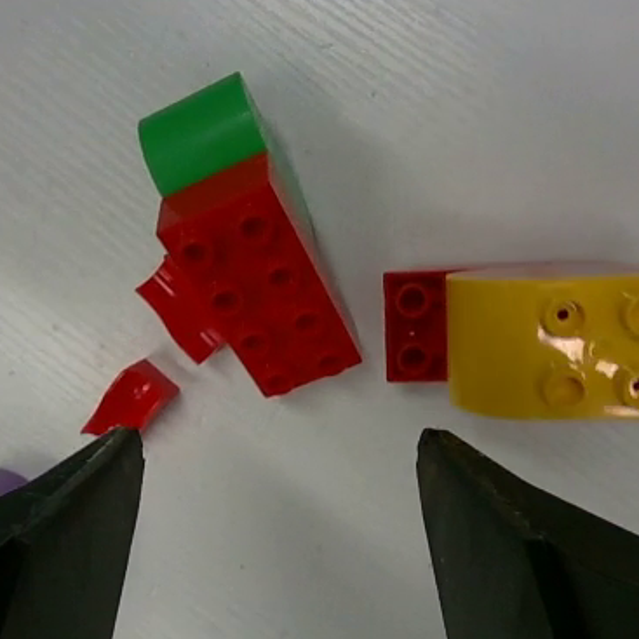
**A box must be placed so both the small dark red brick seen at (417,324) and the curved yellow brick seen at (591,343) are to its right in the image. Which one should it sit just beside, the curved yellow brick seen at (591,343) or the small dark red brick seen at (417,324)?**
the small dark red brick

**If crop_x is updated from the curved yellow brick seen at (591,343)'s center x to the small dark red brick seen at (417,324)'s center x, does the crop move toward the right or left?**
left

